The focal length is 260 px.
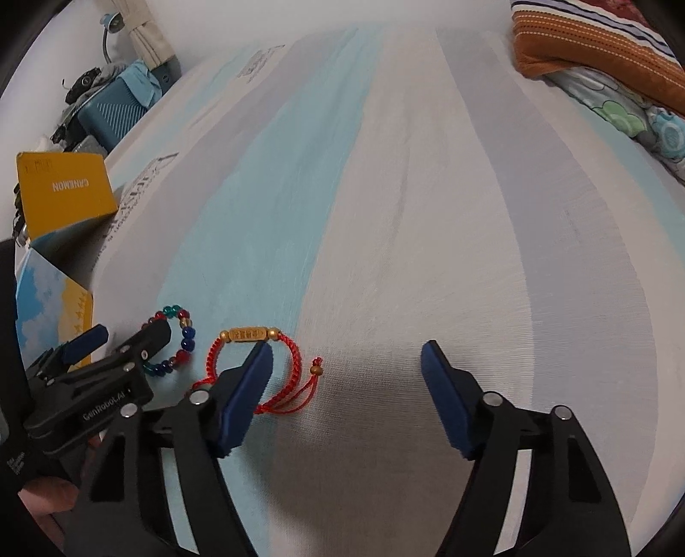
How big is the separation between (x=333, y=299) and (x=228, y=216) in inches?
5.62

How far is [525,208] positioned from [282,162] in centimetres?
24.5

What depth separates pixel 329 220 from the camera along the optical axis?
204 mm

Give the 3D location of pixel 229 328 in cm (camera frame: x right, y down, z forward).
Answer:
(-8.3, 3.4, 16.7)

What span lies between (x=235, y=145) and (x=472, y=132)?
31.2 centimetres

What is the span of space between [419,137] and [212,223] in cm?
23.6

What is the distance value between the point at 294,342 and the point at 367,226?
100 millimetres

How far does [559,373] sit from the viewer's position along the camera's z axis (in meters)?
0.117

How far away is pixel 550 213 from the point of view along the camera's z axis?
17.7 cm

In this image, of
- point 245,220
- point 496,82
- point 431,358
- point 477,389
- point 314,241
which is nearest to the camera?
point 477,389

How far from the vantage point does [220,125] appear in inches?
14.68

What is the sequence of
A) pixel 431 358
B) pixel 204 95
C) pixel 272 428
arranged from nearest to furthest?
1. pixel 431 358
2. pixel 272 428
3. pixel 204 95

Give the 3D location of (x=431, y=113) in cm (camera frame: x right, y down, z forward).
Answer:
(10.7, -21.5, 28.2)

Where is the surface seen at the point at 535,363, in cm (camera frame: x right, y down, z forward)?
(11.3, 5.1, 12.4)

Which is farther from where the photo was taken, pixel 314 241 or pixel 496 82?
pixel 496 82

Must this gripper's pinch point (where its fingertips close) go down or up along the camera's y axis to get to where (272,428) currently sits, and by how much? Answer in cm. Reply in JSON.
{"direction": "down", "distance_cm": 4.9}

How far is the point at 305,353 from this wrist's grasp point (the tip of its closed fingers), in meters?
0.035

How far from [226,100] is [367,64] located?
0.328 meters

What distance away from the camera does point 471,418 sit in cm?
6.6

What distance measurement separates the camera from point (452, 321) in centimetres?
14.7

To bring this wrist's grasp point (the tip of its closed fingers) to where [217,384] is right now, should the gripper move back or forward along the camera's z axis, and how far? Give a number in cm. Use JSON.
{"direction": "back", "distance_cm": 5.0}

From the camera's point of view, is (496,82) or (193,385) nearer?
(193,385)

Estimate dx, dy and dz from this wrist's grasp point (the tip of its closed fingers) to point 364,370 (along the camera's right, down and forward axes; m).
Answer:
(0.008, 0.014, 0.012)

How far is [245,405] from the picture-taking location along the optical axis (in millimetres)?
78

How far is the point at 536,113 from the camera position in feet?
0.911

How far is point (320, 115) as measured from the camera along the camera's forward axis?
1.018ft

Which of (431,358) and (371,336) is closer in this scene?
(431,358)
